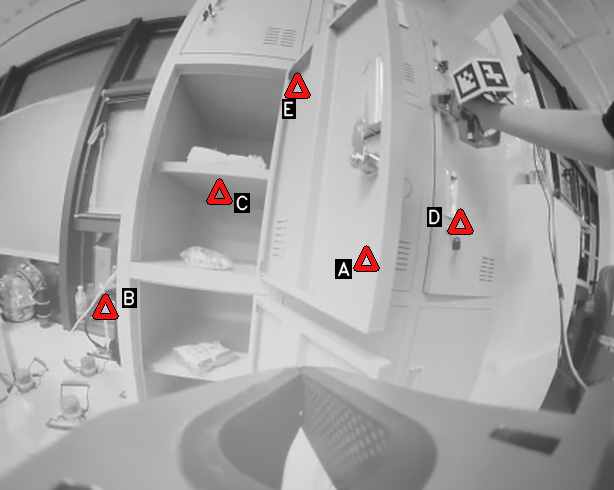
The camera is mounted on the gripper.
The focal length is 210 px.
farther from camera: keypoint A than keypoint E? No.
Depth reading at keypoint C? Keypoint C is at a depth of 22.2 inches.
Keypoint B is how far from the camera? Keypoint B has a depth from the camera of 24.6 inches.
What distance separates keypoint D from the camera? The distance from the camera to keypoint D is 16.9 inches.
